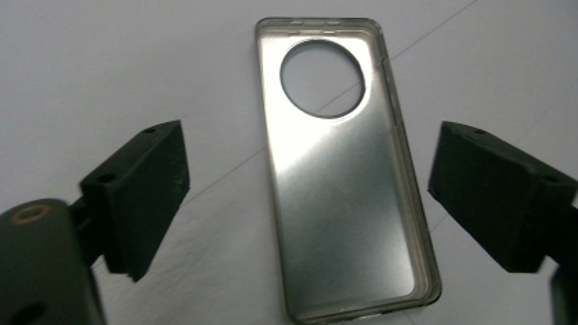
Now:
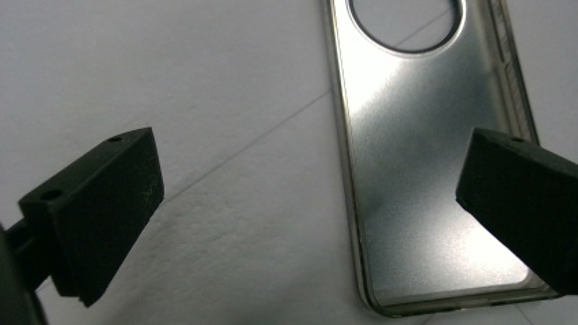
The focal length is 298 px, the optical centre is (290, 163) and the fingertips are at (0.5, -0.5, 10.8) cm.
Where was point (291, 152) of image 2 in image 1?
[231, 199]
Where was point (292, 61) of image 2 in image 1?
[233, 125]
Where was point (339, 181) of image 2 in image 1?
[269, 221]
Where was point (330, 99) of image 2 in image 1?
[263, 156]
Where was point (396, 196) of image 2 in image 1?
[314, 232]
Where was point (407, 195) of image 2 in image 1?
[323, 230]
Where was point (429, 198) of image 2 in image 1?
[340, 232]
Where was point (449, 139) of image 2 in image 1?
[356, 185]
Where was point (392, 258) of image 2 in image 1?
[310, 281]
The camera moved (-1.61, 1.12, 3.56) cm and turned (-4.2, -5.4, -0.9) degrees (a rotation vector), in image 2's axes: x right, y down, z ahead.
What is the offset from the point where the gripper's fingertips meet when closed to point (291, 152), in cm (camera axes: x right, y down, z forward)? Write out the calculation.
Same point in image 1: (231, 199)
Lens distortion: small
Without the rotation = (231, 199) rotated by (4.2, 5.4, 0.9) degrees = (260, 176)
Shift in x = 260 - 291 = -31 px
Pixels from centre = 260 - 290 = -30 px
Depth = (focal length * move right - pixels from centre * move ahead) / shift = (298 * (-1.61) - (-30) * 3.56) / (-31) = (-479.78 - (-106.8)) / (-31) = -372.98 / (-31) = 12.0 cm
Right of the camera = (x - centre x) * depth / focal length = (291 - 290) * 12.0 / 298 = 0.0 cm
Down from the camera = (y - centre y) * depth / focal length = (152 - 163) * 12.0 / 298 = -0.4 cm
From the fingertips = (right, down, depth) - fingertips = (0.0, -0.4, 12.0) - (0.5, -0.5, 10.8) = (-0.5, 0.1, 1.2) cm
Would the fingertips close on that exact spot? maybe
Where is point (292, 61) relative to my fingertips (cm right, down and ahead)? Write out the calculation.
Same point in image 1: (233, 125)
Lens distortion: small
Without the rotation = (233, 125) rotated by (4.2, 5.4, 0.9) degrees = (262, 103)
Shift in y = 103 - 61 = 42 px
Pixels from centre = 103 - 163 = -60 px
Depth = (focal length * move down - pixels from centre * move ahead) / shift = (298 * 1.12 - (-60) * 3.56) / 42 = (333.76 - (-213.6)) / 42 = 547.36 / 42 = 13.0 cm
Right of the camera = (x - centre x) * depth / focal length = (292 - 290) * 13.0 / 298 = 0.1 cm
Down from the camera = (y - centre y) * depth / focal length = (61 - 163) * 13.0 / 298 = -4.4 cm
From the fingertips = (right, down, depth) - fingertips = (0.1, -4.4, 13.0) - (0.5, -0.5, 10.8) = (-0.4, -3.9, 2.2) cm
Would the fingertips close on that exact spot? no
